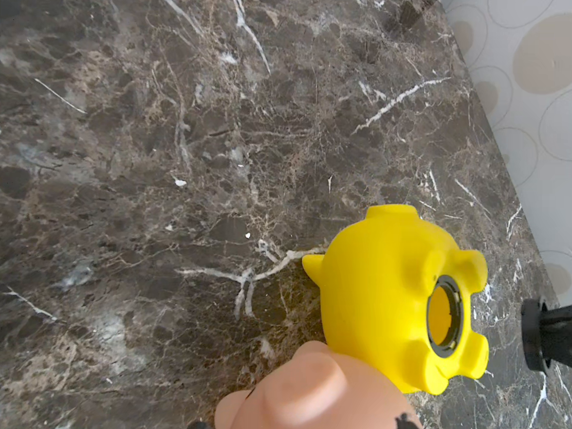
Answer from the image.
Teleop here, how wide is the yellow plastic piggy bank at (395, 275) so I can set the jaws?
About 11.0 cm.
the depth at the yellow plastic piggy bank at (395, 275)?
About 18.4 cm.
